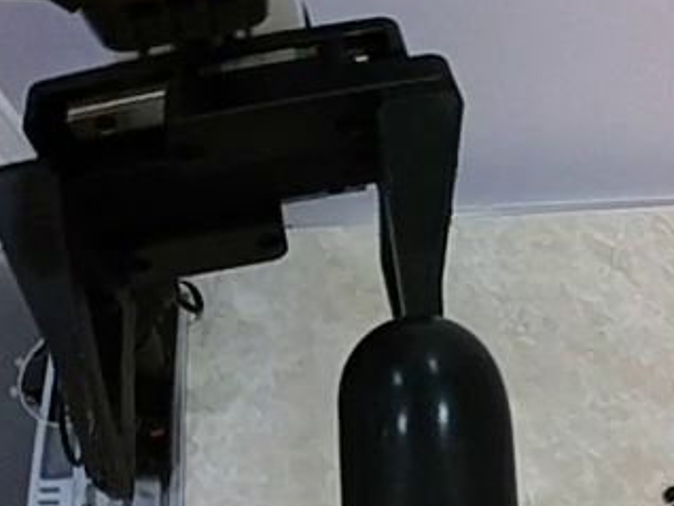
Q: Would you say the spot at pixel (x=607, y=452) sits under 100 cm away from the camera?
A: Yes.
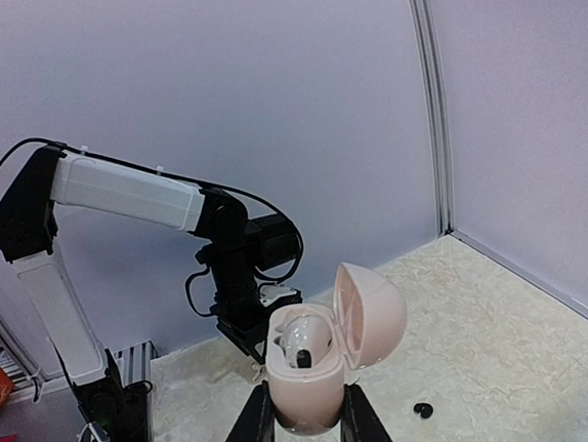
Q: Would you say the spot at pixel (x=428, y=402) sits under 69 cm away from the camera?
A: Yes.
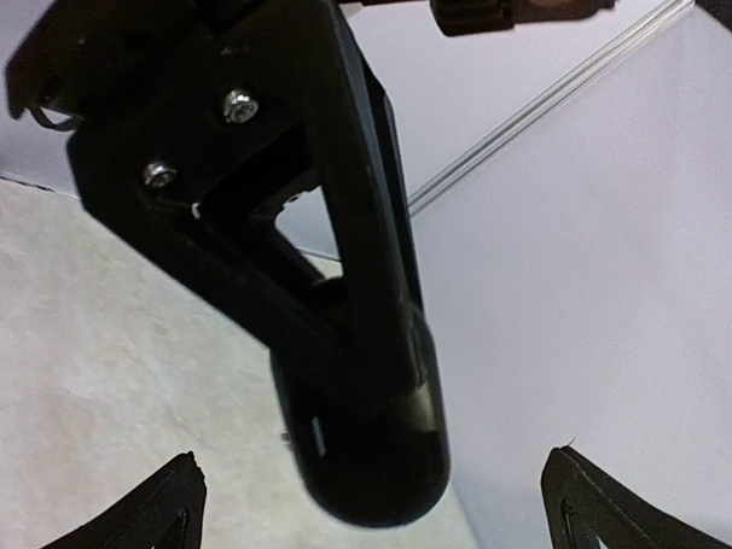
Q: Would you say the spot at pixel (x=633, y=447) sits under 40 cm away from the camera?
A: No.
